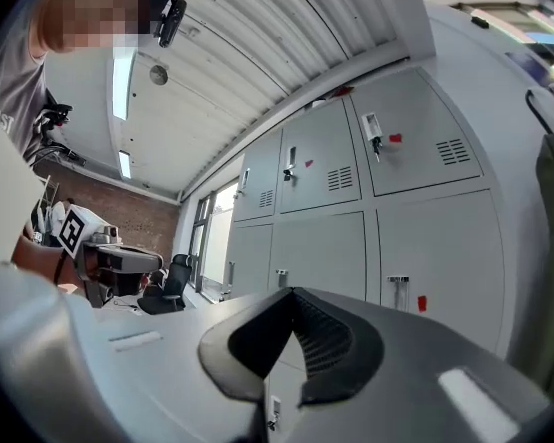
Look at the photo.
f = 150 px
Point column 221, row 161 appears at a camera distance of 2.3 m.
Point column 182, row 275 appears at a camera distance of 1.9 m.
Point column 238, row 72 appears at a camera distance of 1.1 m.
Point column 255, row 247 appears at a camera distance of 0.5 m.
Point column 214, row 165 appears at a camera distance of 2.4 m.
